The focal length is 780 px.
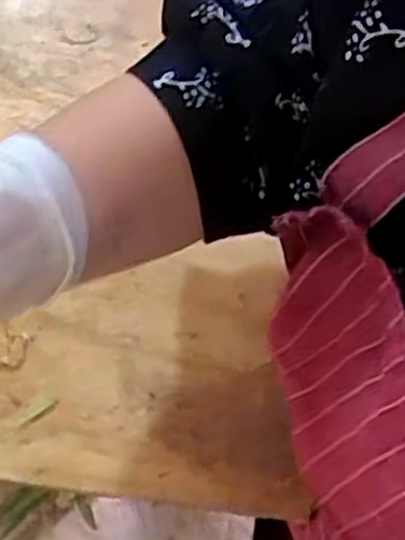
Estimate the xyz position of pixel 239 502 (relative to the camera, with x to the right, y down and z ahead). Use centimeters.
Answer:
(1.8, 11.0, 39.7)

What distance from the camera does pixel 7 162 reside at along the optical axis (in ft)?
0.845

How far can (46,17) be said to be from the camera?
49.5cm

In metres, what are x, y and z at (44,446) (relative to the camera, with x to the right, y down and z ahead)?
(-0.076, 0.084, 0.391)

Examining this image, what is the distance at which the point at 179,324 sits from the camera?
42.7 cm

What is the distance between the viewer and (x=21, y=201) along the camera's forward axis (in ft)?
0.823

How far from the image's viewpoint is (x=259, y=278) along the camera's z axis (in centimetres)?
43.4

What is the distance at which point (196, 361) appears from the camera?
0.419m

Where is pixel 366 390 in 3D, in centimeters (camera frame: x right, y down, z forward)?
(5.2, 3.7, 25.8)

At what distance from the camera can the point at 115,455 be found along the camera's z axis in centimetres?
39.5

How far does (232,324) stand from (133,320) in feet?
0.177

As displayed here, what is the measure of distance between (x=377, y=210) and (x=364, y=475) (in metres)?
0.082

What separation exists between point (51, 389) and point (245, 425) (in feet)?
0.325

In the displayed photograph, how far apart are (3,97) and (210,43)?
8.20 inches

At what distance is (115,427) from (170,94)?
0.179 meters

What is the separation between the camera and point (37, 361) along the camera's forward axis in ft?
1.333

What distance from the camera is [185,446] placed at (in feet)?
1.314

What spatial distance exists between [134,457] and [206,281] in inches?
3.88

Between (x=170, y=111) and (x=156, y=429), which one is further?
(x=156, y=429)
